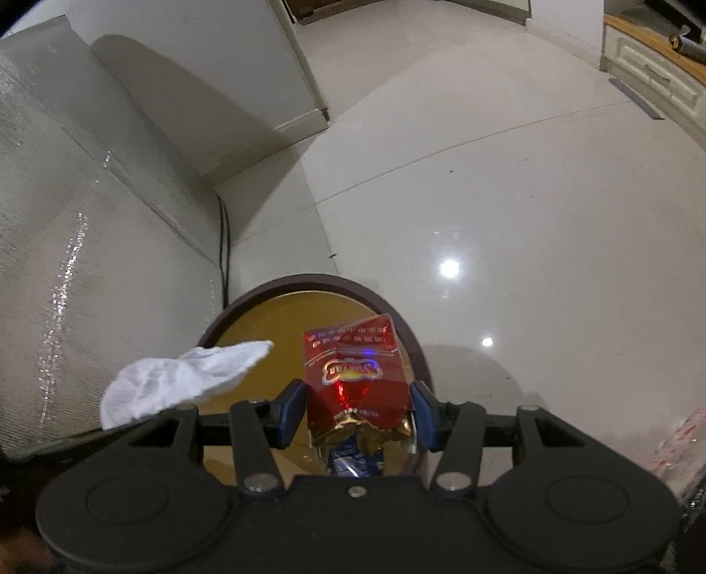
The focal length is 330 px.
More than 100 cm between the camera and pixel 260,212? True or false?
False.

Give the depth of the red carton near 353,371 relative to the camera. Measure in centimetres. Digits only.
13.9

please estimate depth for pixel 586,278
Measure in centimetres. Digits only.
48.1

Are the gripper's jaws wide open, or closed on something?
Closed on something

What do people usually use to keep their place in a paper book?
A bookmark

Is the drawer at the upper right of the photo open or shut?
The drawer is shut.

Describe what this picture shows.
A black gripper has a shiny red and gold package between its jaws above a round, dark-rimmed object, with a white cloth nearby and a glossy pale tiled floor around it.

